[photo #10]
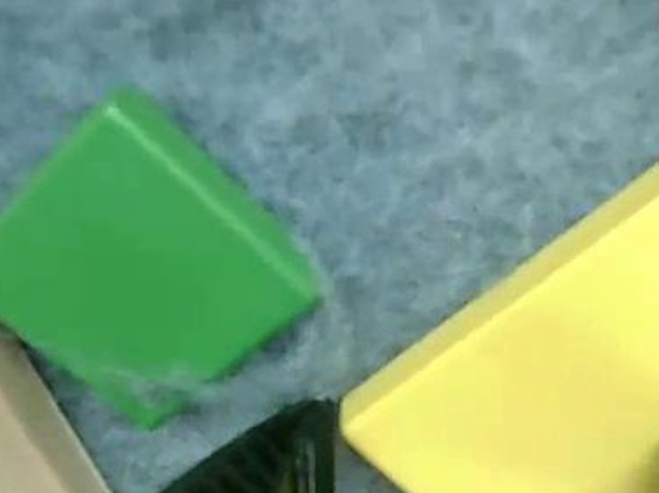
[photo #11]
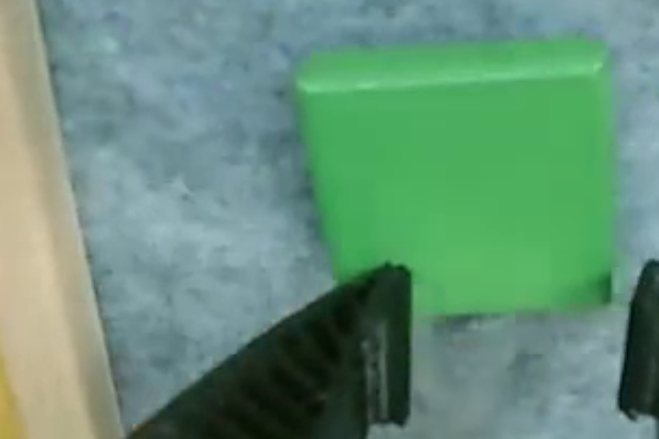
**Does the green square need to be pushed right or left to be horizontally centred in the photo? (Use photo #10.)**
right

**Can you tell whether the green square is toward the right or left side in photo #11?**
right

